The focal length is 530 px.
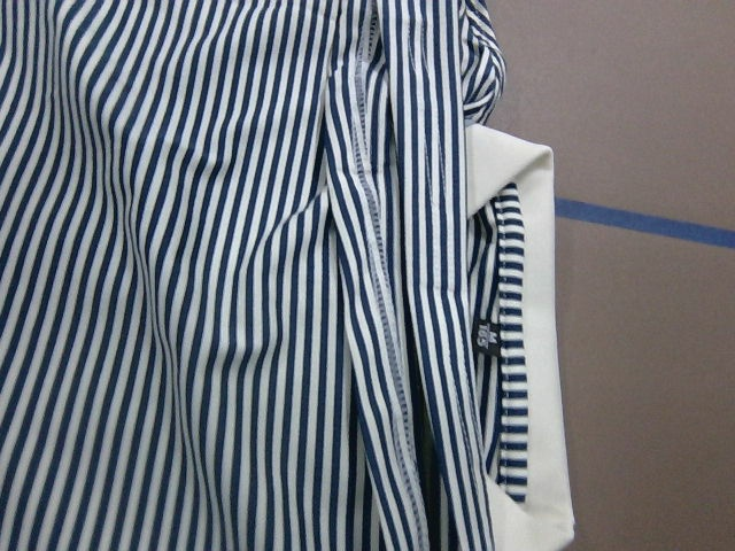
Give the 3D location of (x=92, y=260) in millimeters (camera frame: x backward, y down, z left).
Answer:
(-204, -5, 106)

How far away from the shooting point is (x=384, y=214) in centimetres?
22.0

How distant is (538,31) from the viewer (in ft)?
0.943

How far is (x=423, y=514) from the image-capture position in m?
0.188

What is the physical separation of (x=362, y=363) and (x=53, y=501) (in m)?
0.113

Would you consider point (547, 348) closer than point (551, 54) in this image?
Yes

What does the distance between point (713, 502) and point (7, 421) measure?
0.279 metres

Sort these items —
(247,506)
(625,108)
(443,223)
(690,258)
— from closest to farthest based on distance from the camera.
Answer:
(247,506) → (443,223) → (690,258) → (625,108)

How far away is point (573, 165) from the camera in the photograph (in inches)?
10.43

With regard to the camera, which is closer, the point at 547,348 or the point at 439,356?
the point at 439,356

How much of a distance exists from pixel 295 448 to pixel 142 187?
0.382 ft

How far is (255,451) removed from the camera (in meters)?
0.188

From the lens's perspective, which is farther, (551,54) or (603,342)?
(551,54)

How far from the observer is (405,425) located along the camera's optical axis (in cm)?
19.7

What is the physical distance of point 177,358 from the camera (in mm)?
192

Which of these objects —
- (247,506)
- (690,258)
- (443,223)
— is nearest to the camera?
(247,506)

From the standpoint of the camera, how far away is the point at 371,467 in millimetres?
187

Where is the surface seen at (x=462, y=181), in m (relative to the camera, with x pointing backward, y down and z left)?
(-0.225, -0.039, -0.040)

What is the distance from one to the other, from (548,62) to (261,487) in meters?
0.249

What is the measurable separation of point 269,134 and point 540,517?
0.189m

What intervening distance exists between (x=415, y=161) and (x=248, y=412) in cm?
12.0

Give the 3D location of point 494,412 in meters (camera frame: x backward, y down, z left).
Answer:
(-0.212, 0.055, -0.050)

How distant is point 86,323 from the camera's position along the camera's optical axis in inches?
7.76
